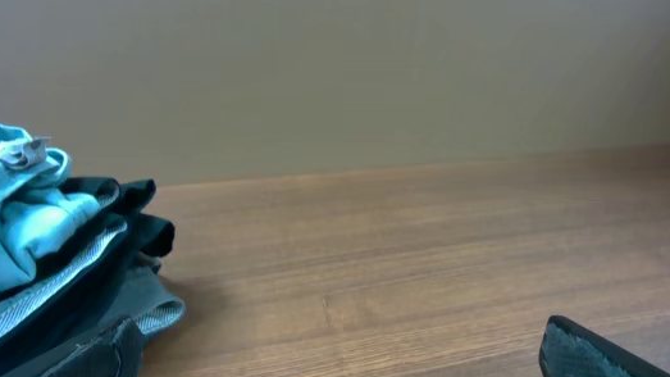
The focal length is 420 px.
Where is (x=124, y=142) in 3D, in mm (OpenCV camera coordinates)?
(-285, -62, 569)

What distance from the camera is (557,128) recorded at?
70.4 centimetres

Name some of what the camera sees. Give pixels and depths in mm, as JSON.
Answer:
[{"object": "plain beige wall", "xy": [343, 62], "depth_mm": 581}]

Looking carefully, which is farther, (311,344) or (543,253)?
(543,253)

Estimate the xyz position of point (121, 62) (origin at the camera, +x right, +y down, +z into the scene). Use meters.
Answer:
(-0.268, -0.158, 0.526)

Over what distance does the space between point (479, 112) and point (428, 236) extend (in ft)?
0.918

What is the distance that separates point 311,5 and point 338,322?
0.400 metres

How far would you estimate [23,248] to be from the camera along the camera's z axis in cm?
23.7

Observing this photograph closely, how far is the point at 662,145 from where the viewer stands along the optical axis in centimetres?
76.8

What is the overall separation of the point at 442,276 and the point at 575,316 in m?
0.122

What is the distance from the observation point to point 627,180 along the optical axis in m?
0.623

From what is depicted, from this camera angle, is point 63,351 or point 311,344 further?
point 311,344

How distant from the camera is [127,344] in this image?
0.091m

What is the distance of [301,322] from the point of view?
1.175ft

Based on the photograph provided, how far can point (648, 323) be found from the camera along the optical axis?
35.4cm

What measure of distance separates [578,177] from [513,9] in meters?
0.273

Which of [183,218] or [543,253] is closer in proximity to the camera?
[543,253]

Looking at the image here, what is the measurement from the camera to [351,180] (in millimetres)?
619
